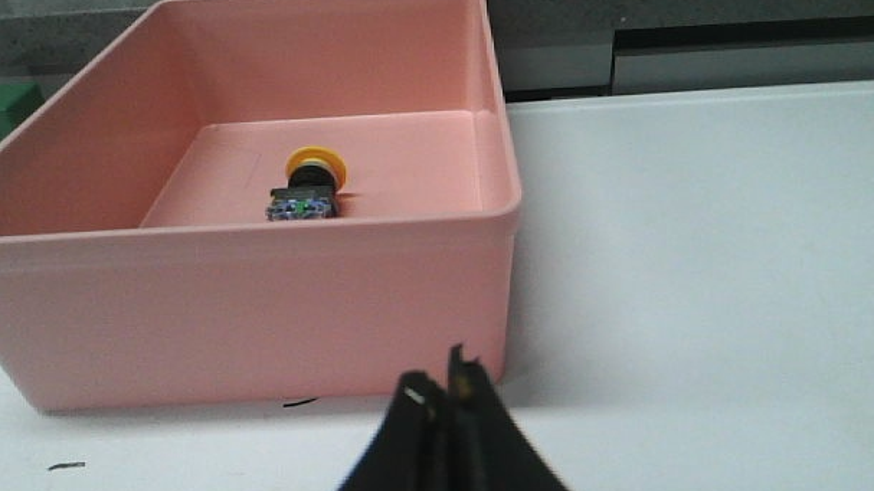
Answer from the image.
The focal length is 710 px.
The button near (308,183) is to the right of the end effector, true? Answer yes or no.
no
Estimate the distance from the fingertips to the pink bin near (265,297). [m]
0.182 meters
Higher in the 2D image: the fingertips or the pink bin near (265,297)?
the pink bin near (265,297)
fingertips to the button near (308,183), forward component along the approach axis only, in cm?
31.7 centimeters
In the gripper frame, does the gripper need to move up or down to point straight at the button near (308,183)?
down
